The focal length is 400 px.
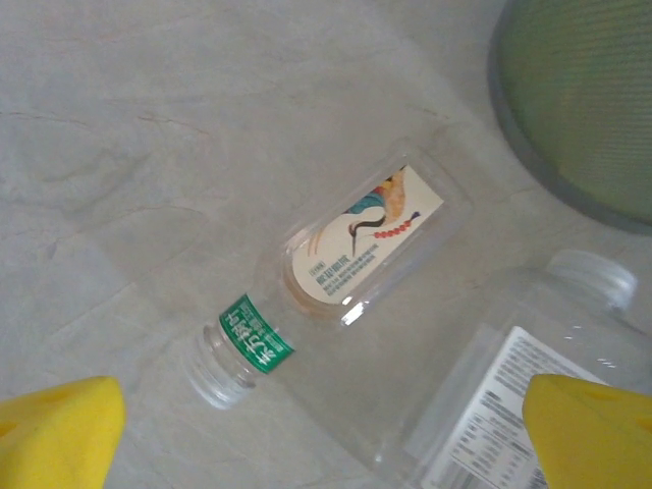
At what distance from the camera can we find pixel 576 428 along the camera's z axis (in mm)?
76

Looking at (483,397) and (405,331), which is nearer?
(483,397)

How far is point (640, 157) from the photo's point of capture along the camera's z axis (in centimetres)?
17.9

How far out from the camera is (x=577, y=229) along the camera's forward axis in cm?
24.3

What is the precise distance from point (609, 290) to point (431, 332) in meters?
0.092

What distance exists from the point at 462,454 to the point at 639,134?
159 mm

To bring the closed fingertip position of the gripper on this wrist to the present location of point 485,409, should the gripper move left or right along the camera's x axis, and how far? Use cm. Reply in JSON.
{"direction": "right", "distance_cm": 7.4}

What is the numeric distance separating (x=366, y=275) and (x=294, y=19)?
197 millimetres

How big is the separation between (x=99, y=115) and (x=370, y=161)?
0.606 ft

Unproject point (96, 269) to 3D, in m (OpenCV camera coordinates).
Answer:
(-0.140, 0.015, 0.249)

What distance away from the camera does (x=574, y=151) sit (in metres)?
0.208

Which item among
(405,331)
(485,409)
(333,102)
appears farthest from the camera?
(333,102)

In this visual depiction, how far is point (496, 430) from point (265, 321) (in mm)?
116

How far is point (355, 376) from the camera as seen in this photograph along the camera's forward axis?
0.763 feet

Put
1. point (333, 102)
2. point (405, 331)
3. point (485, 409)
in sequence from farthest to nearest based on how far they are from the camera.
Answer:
point (333, 102) > point (405, 331) > point (485, 409)

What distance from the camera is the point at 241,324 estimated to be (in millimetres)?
192

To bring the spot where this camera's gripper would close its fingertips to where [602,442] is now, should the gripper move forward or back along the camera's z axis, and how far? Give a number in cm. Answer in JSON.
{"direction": "back", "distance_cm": 2.3}

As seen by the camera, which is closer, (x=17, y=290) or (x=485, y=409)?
(x=485, y=409)

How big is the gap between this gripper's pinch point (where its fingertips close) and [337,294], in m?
0.093

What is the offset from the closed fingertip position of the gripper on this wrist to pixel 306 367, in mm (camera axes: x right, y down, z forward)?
(-9, 36, 142)

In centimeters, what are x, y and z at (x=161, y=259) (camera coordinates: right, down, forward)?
(-9.9, 0.8, 24.9)

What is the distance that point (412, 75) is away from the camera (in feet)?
0.871

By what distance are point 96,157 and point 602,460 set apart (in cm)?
29.2

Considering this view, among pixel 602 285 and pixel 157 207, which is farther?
pixel 157 207

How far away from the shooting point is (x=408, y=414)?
0.747 feet

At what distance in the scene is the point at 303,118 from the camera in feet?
0.861

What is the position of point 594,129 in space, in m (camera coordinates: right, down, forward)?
(0.131, -0.055, 0.189)
